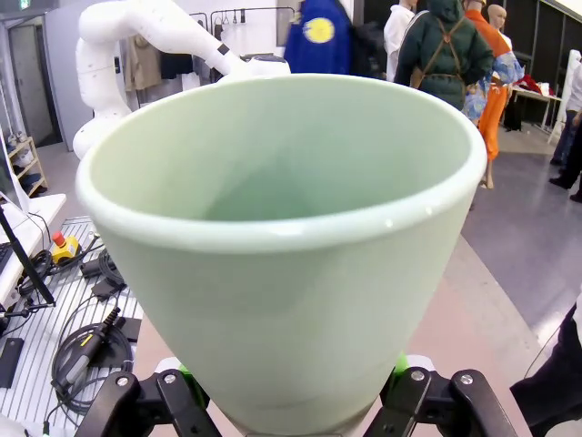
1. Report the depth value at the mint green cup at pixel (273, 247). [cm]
4.2 cm
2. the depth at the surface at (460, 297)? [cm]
163.8 cm
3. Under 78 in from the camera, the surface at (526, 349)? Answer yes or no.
yes
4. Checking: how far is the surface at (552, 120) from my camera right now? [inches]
164.0 in
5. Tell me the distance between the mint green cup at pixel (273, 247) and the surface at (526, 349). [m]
1.870 m
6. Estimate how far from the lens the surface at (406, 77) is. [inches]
70.5 in
